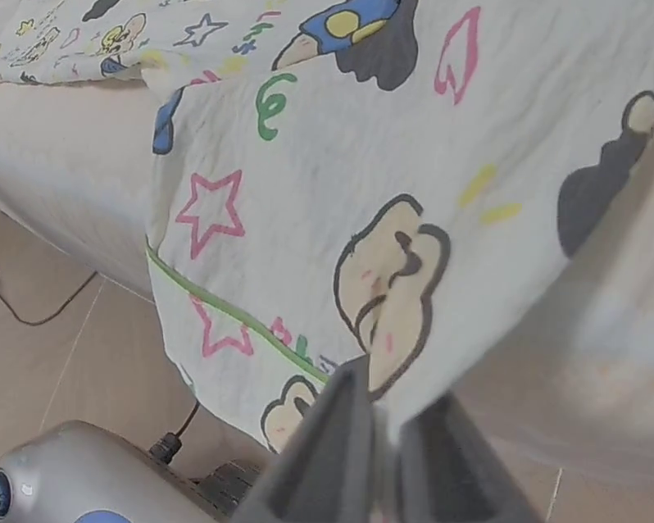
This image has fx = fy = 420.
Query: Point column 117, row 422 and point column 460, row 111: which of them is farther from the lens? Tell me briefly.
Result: Point column 117, row 422, by depth.
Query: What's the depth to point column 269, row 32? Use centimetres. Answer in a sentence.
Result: Its depth is about 14.2cm.
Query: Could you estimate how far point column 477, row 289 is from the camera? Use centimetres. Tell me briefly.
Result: Roughly 7.6cm.
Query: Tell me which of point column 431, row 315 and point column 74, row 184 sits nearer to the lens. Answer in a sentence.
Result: Point column 431, row 315 is the nearer one.
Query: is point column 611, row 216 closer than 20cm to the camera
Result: yes
